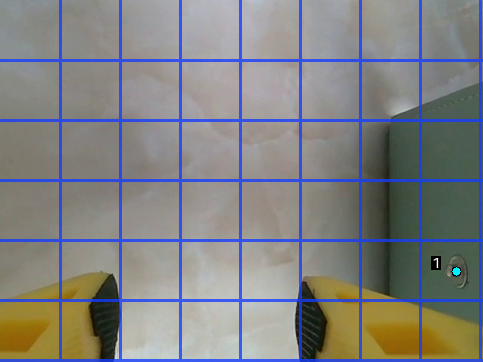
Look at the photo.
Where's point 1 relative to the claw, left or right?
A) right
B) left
A
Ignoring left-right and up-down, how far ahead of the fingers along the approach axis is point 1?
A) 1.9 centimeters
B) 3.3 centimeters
B
